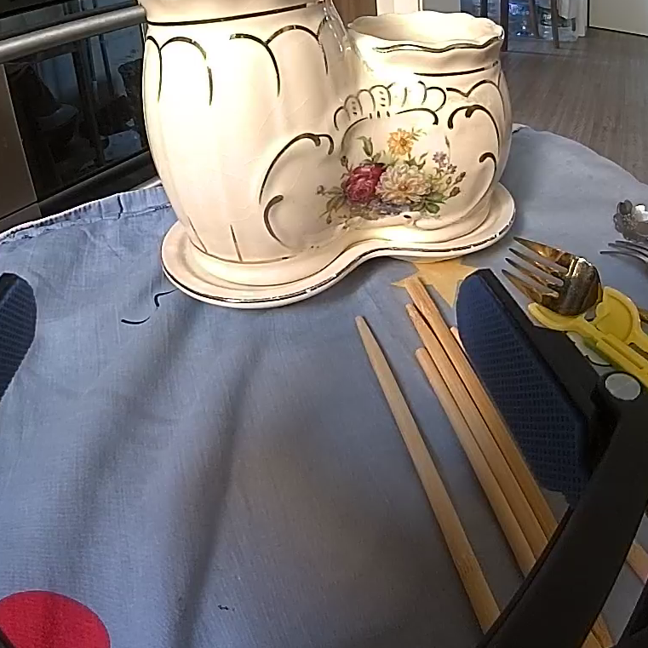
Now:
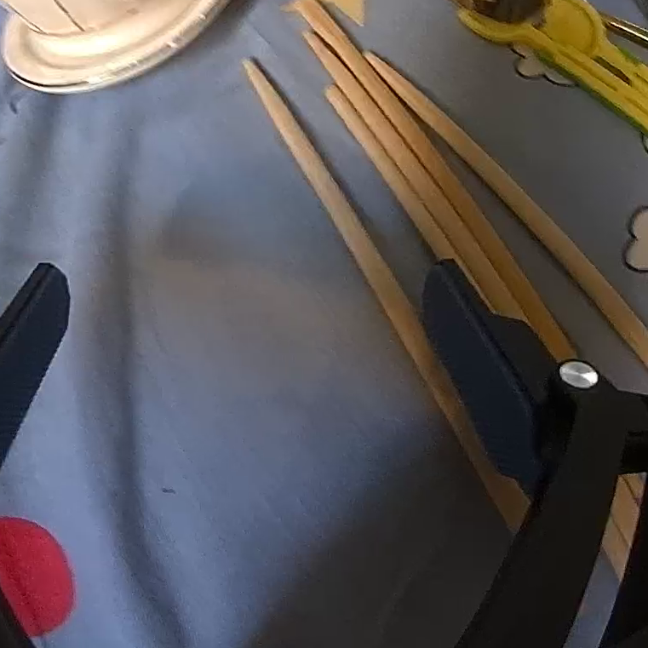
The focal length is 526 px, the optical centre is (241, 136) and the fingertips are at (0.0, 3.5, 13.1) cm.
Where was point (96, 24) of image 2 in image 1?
[254, 259]
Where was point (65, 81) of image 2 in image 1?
[210, 294]
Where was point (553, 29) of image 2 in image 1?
[600, 321]
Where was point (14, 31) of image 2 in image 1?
[174, 241]
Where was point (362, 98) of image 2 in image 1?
[443, 361]
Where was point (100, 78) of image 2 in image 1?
[239, 301]
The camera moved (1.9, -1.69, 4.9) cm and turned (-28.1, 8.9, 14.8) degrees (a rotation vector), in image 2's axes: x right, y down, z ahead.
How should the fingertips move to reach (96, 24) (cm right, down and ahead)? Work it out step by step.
Match in image 1: (254, 259)
Lens distortion: too large to triangulate
Estimated depth ≈ 16.9 cm
Right of the camera ≈ -4.8 cm
Down from the camera ≈ -3.8 cm
Offset = (right, down, depth) - fingertips = (-4.8, -3.8, 16.9) - (0.0, 3.5, 13.1) = (-4.8, -7.3, 3.8) cm
Between the fingers? no
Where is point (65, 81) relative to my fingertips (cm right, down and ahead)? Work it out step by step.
Match in image 1: (210, 294)
Lens distortion: too large to triangulate
Estimated depth ≈ 17.6 cm
Right of the camera ≈ -6.1 cm
Down from the camera ≈ -1.9 cm
Offset = (right, down, depth) - fingertips = (-6.1, -1.9, 17.6) - (0.0, 3.5, 13.1) = (-6.1, -5.4, 4.5) cm
Between the fingers? no
